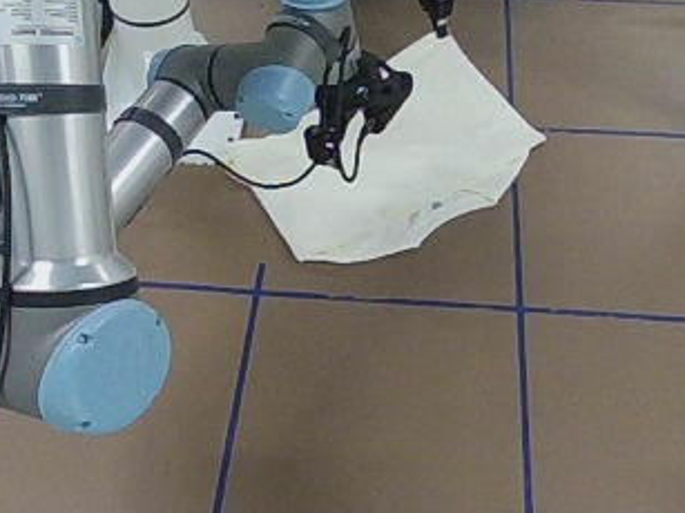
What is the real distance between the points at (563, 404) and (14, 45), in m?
0.818
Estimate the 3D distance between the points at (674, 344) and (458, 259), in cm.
34.4
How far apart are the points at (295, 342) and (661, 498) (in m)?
0.540
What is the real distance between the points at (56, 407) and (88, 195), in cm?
17.1
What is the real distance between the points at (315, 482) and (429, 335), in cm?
28.2
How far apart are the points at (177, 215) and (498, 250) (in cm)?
52.2
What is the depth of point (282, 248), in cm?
130.1
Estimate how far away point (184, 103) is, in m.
0.915
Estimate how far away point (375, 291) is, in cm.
125.6
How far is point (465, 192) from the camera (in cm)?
136.4
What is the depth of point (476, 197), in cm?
136.2
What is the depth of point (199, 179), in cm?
139.1
